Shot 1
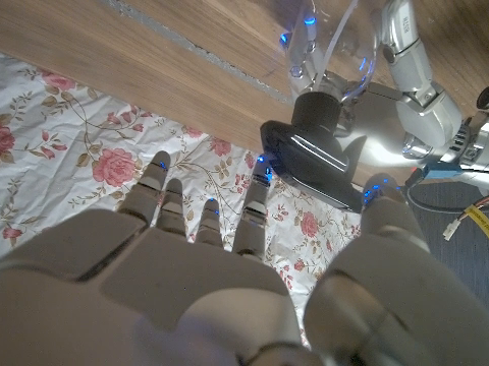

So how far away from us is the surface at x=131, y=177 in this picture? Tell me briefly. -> Estimated at 50.2cm.
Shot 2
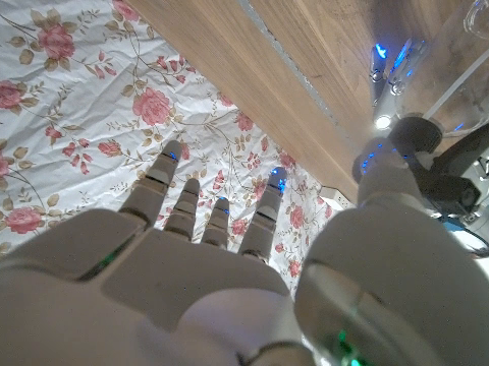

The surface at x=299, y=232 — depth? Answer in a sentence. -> I'd say 82.6cm.
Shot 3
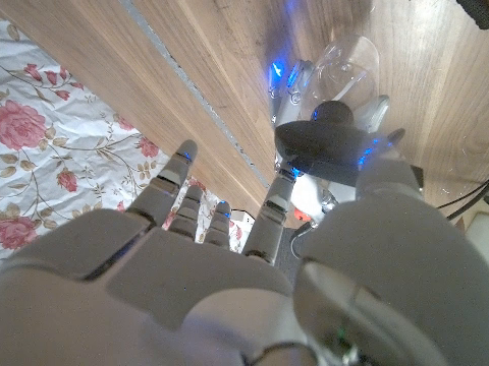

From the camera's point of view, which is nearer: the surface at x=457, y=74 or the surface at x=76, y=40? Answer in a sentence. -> Pretty sure it's the surface at x=457, y=74.
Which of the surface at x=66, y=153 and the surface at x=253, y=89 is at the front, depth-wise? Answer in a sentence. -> The surface at x=253, y=89 is closer to the camera.
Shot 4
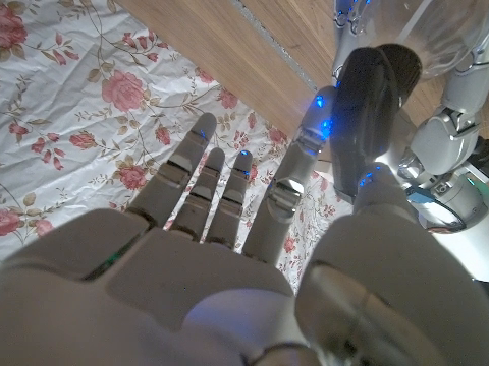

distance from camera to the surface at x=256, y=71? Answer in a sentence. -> I'd estimate 49.5cm.
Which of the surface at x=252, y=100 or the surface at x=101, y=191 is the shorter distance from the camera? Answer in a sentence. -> The surface at x=101, y=191 is closer to the camera.
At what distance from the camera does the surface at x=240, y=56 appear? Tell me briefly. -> Roughly 46.5cm from the viewpoint.
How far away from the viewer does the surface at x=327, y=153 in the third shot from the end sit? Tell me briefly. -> About 67.5cm from the camera.
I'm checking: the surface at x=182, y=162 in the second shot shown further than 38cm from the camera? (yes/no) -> yes
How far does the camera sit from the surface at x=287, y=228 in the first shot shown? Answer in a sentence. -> Its depth is about 68.4cm.
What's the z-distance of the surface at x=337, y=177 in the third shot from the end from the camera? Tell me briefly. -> Looks like 80.1cm.
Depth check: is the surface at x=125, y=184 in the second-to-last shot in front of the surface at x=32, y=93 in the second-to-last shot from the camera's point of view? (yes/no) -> no
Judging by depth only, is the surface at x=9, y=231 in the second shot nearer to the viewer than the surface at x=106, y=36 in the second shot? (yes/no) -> yes
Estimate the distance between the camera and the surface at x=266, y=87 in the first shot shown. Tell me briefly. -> 38.7cm or so.
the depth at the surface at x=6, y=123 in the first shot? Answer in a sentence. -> Its depth is about 40.1cm.
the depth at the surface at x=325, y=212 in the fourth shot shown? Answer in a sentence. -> It's roughly 96.3cm from the lens.
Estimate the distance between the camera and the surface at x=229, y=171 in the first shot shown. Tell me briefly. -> Estimated at 62.6cm.
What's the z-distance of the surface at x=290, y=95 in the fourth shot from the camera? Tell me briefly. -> 53.3cm, roughly.
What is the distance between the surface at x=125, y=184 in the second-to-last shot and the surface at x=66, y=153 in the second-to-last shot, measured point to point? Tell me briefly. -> Looks like 13.2cm.
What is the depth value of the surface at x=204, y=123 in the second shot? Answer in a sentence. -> It's about 61.5cm away.
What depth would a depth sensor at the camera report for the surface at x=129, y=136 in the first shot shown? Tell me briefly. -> Maybe 50.6cm.
